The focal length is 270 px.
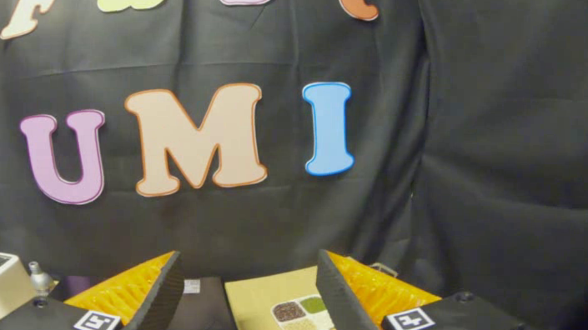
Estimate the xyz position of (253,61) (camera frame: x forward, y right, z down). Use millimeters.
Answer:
(711, -106, -334)

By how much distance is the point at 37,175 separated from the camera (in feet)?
1.748

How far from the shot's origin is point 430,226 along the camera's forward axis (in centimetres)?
92.0

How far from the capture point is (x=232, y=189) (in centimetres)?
73.7

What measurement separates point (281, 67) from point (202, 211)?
0.519m

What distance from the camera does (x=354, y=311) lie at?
9.0 cm

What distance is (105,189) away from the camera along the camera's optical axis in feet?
2.024

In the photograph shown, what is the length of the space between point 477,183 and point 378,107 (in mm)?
453

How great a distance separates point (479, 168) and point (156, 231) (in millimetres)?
1005

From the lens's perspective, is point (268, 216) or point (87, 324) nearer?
point (87, 324)

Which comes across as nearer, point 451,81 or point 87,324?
point 87,324

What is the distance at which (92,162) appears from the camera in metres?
0.595

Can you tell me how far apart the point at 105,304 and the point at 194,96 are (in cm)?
67.9

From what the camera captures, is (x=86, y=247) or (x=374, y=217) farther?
(x=374, y=217)

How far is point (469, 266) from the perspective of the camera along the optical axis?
73.4 centimetres

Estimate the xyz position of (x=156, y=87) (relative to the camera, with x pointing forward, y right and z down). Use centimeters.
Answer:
(62.5, -35.7, -23.1)

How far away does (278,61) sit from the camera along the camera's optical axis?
2.415 ft
